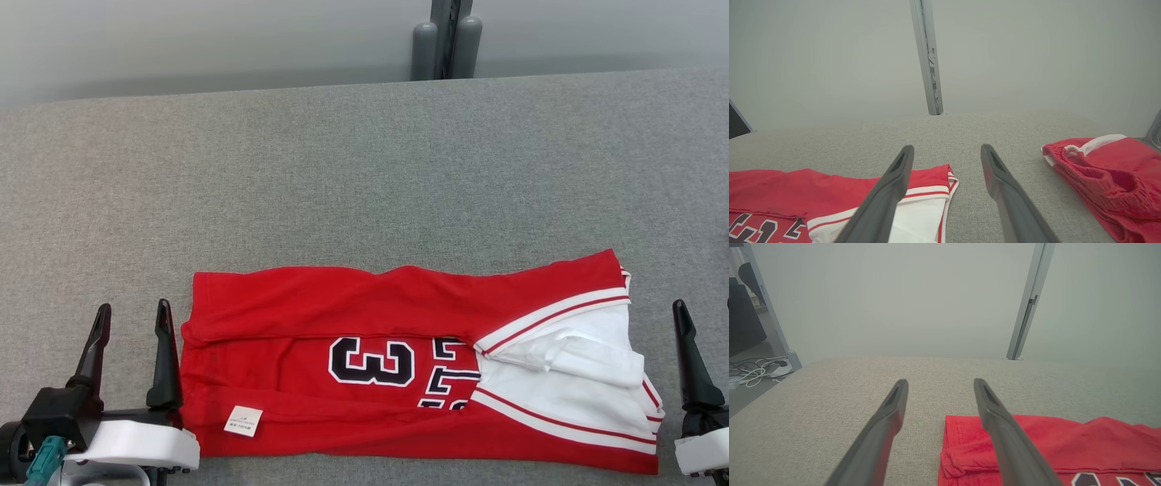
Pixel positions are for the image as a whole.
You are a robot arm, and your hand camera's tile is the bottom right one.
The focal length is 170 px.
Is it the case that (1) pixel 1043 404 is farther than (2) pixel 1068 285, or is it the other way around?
(2) pixel 1068 285

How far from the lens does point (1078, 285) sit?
640 millimetres

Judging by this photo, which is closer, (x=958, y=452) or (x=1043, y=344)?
(x=958, y=452)

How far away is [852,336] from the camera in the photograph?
73.1 centimetres

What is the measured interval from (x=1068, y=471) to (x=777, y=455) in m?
0.33

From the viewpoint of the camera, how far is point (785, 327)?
69.7 cm

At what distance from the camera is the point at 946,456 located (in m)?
0.17

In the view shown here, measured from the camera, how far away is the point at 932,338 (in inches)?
29.30

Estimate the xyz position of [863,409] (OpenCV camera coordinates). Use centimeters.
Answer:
(-12.7, 5.8, 25.4)

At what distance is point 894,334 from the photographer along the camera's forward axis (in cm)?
73.2

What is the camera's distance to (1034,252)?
0.59m

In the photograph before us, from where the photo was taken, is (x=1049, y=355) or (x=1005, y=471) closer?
(x=1005, y=471)

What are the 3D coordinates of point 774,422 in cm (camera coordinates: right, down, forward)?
(-25.2, 7.4, 23.0)

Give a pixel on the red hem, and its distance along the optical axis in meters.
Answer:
[965, 445], 0.180 meters

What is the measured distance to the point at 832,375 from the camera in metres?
0.35

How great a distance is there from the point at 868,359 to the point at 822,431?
0.750ft

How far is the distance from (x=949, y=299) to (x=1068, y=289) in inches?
19.10

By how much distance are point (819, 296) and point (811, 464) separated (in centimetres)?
71.4
